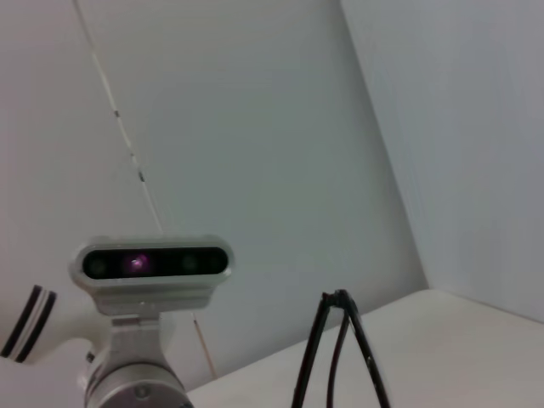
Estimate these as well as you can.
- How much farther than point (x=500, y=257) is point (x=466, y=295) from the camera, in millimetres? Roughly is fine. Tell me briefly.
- By about 114 millimetres.
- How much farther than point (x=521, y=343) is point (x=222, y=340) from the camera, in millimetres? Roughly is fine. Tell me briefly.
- By about 130 millimetres.
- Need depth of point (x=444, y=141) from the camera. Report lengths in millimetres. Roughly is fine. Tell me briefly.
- I'd estimate 675 millimetres.
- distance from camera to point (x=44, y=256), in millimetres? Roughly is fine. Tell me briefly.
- 659 millimetres.
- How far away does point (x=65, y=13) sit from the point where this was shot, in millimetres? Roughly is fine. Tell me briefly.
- It's 647 millimetres away.
